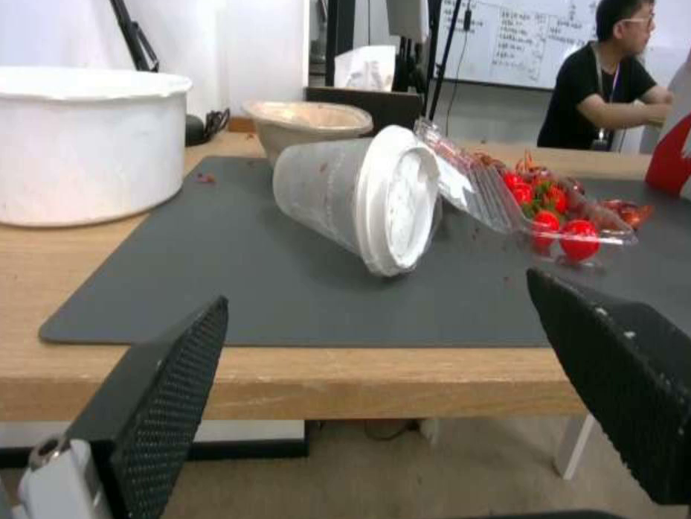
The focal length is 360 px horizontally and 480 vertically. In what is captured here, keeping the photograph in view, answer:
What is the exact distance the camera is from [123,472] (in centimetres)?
6.8

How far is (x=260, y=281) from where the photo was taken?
29.3 centimetres

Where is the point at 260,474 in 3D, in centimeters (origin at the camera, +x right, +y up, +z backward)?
(-25.3, -48.2, -107.2)

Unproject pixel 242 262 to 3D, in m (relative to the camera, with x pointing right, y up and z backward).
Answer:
(-0.090, -0.002, -0.316)

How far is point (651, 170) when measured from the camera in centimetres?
60.6

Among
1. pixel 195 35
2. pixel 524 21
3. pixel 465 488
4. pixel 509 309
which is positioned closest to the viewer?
pixel 509 309

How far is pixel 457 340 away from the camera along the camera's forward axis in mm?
246

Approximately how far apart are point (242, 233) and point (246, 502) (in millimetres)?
852

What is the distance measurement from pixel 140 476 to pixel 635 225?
0.504m

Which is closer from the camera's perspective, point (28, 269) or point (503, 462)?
point (28, 269)

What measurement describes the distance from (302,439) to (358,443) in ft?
0.617

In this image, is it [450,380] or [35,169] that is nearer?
[450,380]

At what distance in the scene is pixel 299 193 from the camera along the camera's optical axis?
32.1cm

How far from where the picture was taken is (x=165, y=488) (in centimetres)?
8.2

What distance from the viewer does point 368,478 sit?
1092mm

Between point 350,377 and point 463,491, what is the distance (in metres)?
1.041

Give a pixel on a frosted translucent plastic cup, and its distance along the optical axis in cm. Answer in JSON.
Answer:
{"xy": [338, 195], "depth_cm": 27.3}

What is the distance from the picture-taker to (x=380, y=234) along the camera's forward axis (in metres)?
0.258
